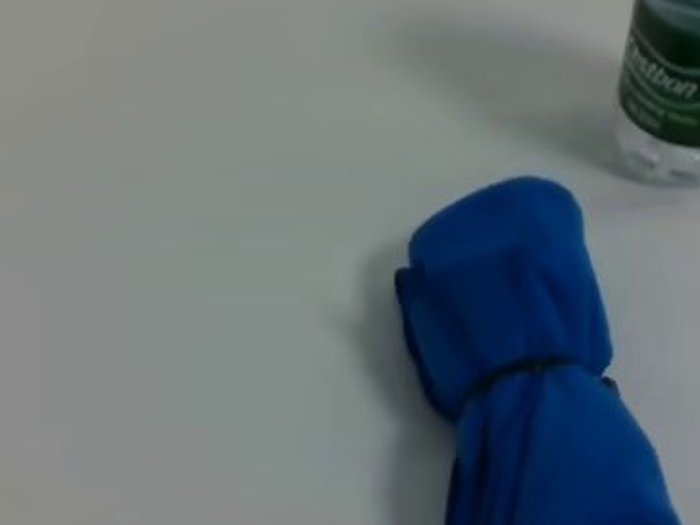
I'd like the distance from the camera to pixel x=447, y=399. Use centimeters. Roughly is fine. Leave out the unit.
39
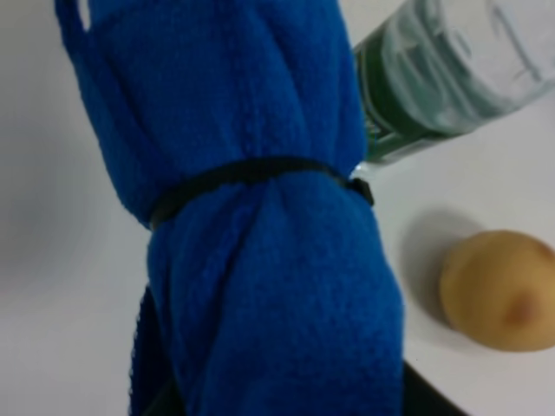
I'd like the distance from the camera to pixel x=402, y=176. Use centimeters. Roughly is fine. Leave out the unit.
30
